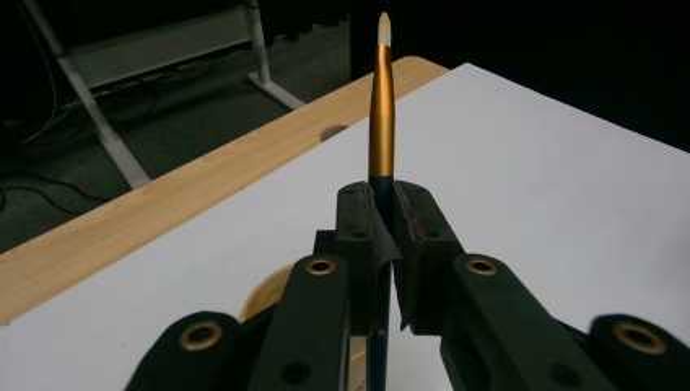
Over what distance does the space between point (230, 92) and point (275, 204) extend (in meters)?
1.606

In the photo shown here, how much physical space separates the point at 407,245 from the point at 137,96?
2.009 meters

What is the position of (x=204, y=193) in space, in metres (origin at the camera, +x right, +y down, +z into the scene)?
(-0.150, -0.003, 0.375)

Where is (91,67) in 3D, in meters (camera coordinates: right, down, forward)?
(-0.932, -0.471, 1.287)

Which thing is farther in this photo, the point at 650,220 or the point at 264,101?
the point at 264,101

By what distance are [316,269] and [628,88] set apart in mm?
718

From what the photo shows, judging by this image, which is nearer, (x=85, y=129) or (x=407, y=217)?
(x=407, y=217)

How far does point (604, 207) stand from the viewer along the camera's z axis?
336 millimetres

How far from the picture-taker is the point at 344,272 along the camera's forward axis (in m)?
0.070

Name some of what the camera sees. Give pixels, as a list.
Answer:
- slim brush (383, 106)

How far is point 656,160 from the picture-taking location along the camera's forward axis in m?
0.378

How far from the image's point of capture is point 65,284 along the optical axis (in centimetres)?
30.1

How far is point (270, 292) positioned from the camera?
0.199 m

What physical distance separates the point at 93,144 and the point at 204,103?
1.627ft

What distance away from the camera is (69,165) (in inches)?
55.33

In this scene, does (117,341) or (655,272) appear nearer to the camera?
(117,341)

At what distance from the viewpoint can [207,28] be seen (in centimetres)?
144.8

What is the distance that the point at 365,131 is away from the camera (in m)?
0.415
